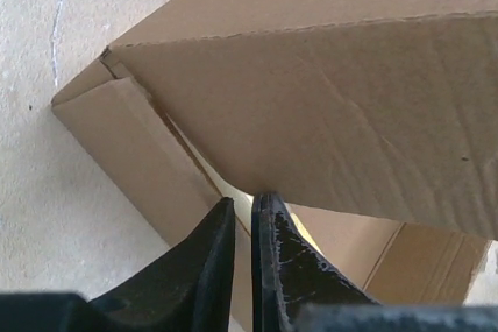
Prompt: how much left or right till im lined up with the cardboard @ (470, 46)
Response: 39 mm to the right

